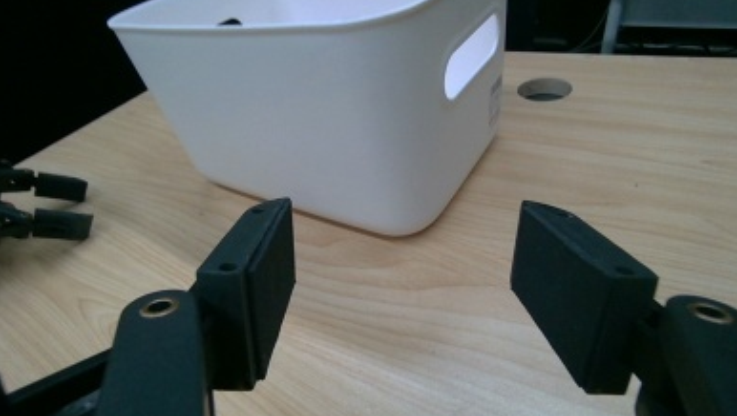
Prompt: How far is the spot at [6, 182] from me, looking through this camera (millimetres)? Number only.
Response: 365

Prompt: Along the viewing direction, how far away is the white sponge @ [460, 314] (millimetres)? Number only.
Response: can't see any white sponge

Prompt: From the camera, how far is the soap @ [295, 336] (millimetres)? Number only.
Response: soap not found

Prompt: How far is the spot at [65, 233] beyond the spot at [447, 352] as seen from the camera (millimetres)? Number only.
Response: 128

